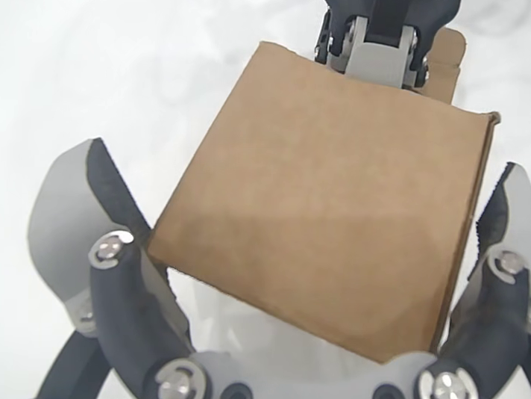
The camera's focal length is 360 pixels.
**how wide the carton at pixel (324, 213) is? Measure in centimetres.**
8

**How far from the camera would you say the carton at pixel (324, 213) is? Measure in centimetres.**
10

